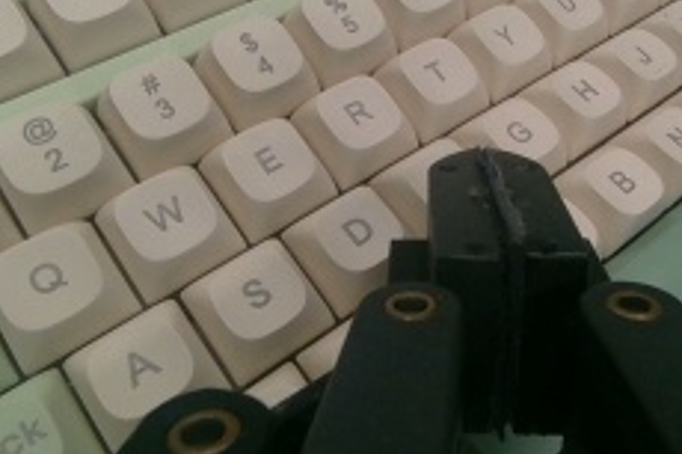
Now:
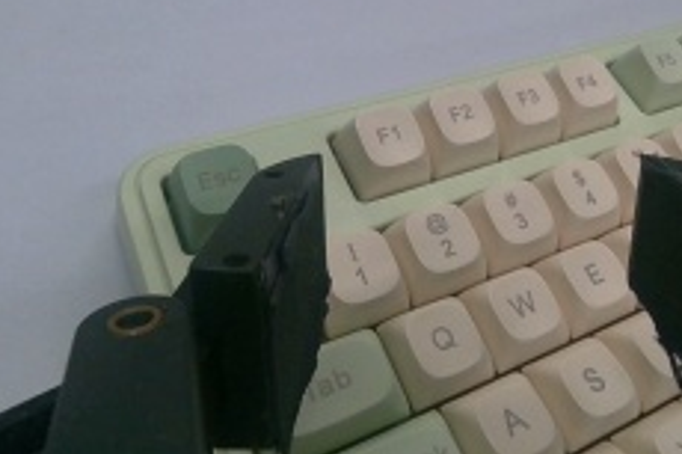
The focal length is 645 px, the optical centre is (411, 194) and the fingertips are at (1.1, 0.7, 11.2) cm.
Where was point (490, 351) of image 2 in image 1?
[128, 280]
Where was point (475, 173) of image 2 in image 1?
[127, 56]
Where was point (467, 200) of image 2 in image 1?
[98, 93]
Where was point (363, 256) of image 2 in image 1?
out of view
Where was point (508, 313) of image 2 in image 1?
[145, 229]
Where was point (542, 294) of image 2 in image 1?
[195, 197]
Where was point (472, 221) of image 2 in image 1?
[99, 118]
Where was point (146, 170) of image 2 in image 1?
out of view
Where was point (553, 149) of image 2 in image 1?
[235, 12]
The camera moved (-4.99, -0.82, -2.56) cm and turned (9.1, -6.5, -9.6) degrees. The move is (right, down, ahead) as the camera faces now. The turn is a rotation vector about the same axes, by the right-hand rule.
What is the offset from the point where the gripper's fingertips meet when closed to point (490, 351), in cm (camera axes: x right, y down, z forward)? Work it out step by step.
Match in image 1: (128, 280)
Lens distortion: small
With the camera's turn undone = (128, 280) rotated by (-9.1, 6.5, 9.6) degrees = (186, 338)
Shift in x = 186 - 490 = -304 px
Pixels from centre = 186 - 411 = -225 px
Depth = (focal length * move right - pixels from centre * move ahead) / shift = (645 * (-4.99) - (-225) * (-2.56)) / (-304) = (-3218.55 - 576) / (-304) = -3794.55 / (-304) = 12.5 cm
Right of the camera = (x - centre x) * depth / focal length = (490 - 411) * 12.5 / 645 = 1.5 cm
Down from the camera = (y - centre y) * depth / focal length = (351 - 194) * 12.5 / 645 = 3.0 cm
From the fingertips = (right, down, depth) - fingertips = (1.5, 3.0, 12.5) - (1.1, 0.7, 11.2) = (0.4, 2.3, 1.3) cm
Would closing now pinch that exact spot? no
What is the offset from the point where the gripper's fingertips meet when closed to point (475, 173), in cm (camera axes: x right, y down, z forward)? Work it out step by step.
Match in image 1: (127, 56)
Lens distortion: small
With the camera's turn undone = (127, 56) rotated by (-9.1, 6.5, 9.6) degrees = (233, 127)
Shift in x = 233 - 475 = -242 px
Pixels from centre = 233 - 411 = -178 px
Depth = (focal length * move right - pixels from centre * move ahead) / shift = (645 * (-4.99) - (-178) * (-2.56)) / (-242) = (-3218.55 - 455.68) / (-242) = -3674.23 / (-242) = 15.2 cm
Right of the camera = (x - centre x) * depth / focal length = (475 - 411) * 15.2 / 645 = 1.5 cm
Down from the camera = (y - centre y) * depth / focal length = (173 - 194) * 15.2 / 645 = -0.5 cm
From the fingertips = (right, down, depth) - fingertips = (1.5, -0.5, 15.2) - (1.1, 0.7, 11.2) = (0.4, -1.2, 4.0) cm
Would closing now pinch that exact spot? no
